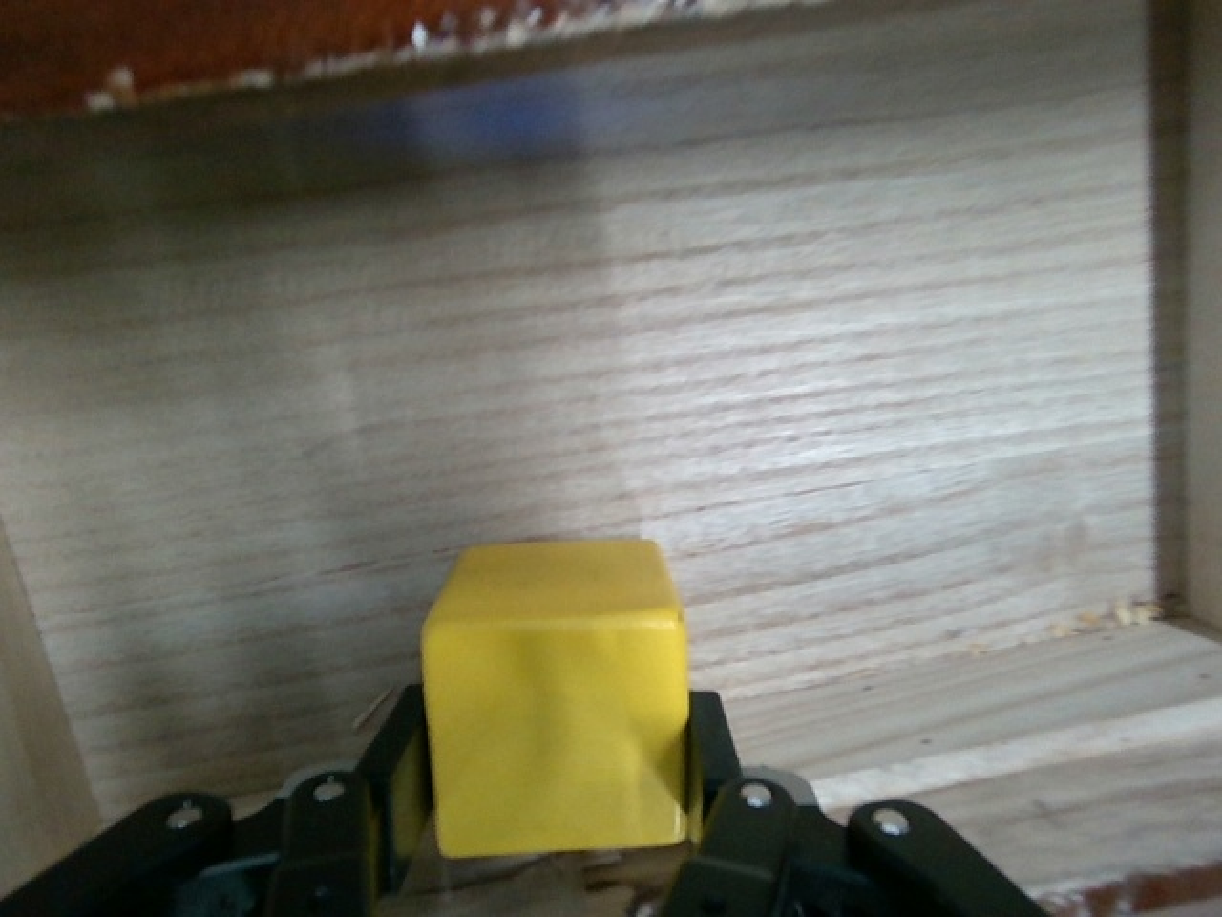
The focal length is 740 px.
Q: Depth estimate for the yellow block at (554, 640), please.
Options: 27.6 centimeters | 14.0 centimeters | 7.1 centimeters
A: 14.0 centimeters
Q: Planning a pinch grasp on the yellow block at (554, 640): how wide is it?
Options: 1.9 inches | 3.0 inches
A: 1.9 inches
